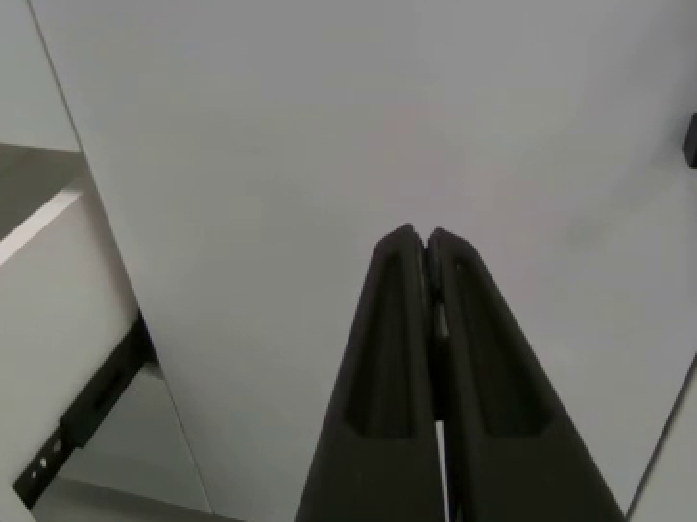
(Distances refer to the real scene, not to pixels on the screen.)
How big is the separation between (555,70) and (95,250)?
328 millimetres

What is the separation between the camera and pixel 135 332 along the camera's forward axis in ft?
1.637

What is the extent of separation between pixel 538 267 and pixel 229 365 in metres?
0.252

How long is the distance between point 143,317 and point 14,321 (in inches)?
4.04

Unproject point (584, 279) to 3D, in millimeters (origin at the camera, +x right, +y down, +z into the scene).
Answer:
(134, 11, 346)

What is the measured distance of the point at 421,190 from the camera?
34.1cm

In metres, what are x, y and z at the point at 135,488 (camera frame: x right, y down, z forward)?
(-0.217, 0.235, 0.662)

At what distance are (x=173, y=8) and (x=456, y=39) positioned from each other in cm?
14.2

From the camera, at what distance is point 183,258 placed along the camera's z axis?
0.429 m

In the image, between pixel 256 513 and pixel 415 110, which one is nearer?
pixel 415 110

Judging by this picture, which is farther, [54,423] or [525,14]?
[54,423]

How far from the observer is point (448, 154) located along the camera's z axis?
12.73 inches

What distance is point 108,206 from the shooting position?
42.1 cm

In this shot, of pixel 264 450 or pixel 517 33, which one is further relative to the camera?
pixel 264 450

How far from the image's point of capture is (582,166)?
30.5cm

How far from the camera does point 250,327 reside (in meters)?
0.451

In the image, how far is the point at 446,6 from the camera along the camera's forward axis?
27.9 centimetres
